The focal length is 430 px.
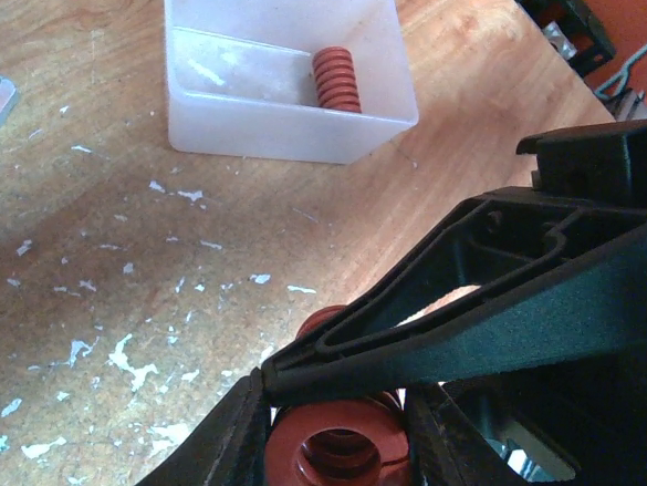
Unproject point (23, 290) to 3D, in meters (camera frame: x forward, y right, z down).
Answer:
(0.215, -0.148, 0.024)

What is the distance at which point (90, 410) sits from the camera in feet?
0.695

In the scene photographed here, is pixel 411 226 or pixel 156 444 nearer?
pixel 156 444

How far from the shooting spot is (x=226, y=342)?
9.75 inches

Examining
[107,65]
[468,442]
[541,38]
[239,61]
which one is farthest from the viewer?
[541,38]

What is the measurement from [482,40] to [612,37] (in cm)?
22.6

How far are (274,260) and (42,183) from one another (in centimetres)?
13.4

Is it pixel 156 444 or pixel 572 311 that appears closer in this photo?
pixel 572 311

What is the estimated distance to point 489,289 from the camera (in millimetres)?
79

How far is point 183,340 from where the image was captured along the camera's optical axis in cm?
23.9

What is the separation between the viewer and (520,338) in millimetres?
73

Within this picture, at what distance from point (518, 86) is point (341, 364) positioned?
0.452m

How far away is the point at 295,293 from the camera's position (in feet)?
0.899

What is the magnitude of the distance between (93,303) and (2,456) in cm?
7.5

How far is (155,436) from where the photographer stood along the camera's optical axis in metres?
0.220

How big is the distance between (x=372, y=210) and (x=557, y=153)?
0.690ft

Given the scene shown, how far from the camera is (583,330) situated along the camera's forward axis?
71mm

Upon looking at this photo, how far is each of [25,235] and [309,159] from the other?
17.0cm

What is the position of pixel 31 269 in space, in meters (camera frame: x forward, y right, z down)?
(0.219, -0.147, 0.013)

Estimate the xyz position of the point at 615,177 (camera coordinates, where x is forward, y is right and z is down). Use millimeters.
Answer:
(92, 64, -14)

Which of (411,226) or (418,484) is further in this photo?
(411,226)

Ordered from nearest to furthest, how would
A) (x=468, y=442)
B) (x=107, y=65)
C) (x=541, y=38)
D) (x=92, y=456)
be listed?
(x=468, y=442), (x=92, y=456), (x=107, y=65), (x=541, y=38)

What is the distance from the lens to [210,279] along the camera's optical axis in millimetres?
255
